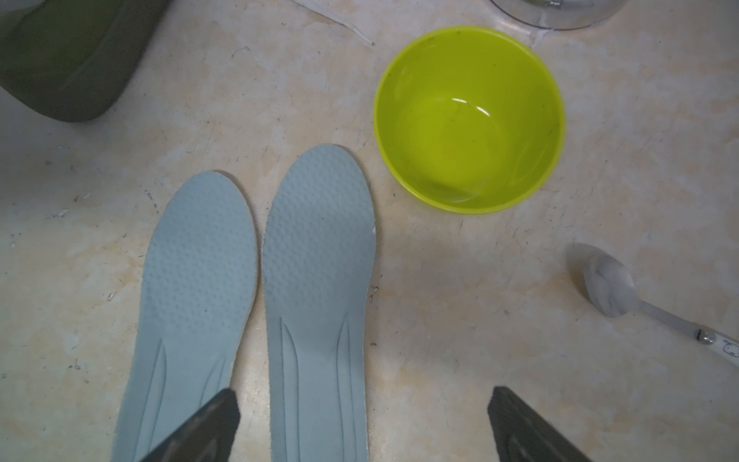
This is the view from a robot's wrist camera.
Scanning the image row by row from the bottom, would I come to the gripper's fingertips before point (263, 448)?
No.
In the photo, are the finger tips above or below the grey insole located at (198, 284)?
The finger tips appear below the grey insole located at (198, 284) in the photo.
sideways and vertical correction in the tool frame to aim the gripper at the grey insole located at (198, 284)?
Shift 0.123 m left and 0.021 m down.
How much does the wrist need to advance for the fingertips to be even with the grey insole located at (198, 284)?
Roughly 0.092 m.
